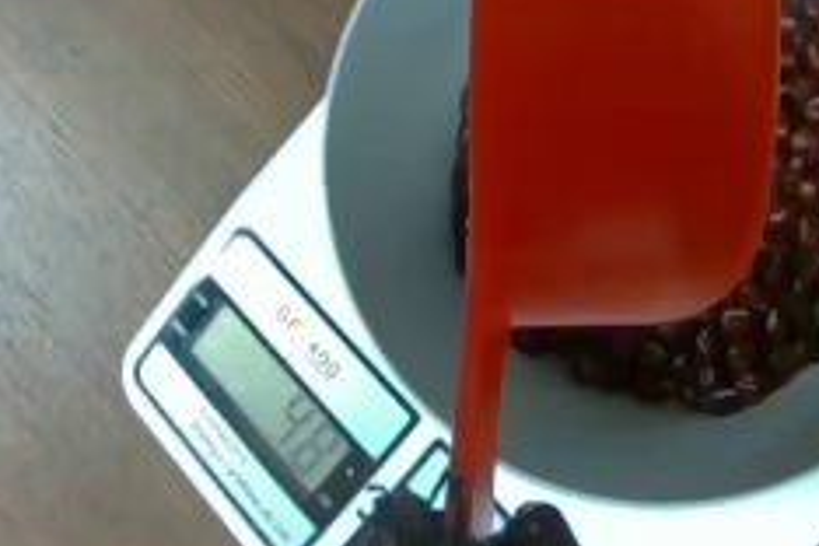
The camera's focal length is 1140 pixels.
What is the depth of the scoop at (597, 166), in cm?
8.8
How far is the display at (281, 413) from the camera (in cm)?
29.1
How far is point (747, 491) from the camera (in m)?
0.179
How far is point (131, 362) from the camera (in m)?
0.303
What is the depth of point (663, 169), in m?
0.086
